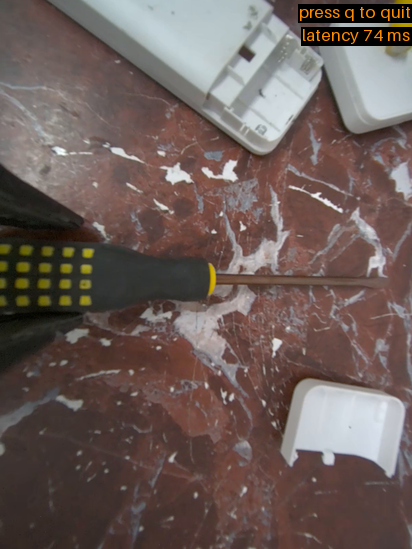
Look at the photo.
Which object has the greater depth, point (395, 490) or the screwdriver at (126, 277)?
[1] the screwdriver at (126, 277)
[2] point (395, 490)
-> [2]
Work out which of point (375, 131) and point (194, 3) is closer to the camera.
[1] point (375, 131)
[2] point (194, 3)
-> [2]
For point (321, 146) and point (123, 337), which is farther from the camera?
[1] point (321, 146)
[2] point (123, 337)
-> [1]
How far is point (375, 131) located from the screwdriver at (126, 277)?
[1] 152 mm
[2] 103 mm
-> [1]
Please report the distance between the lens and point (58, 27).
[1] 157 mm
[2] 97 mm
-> [2]
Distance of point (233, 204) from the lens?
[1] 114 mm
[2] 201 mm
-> [1]
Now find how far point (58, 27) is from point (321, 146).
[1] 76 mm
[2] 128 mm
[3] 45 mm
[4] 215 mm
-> [2]
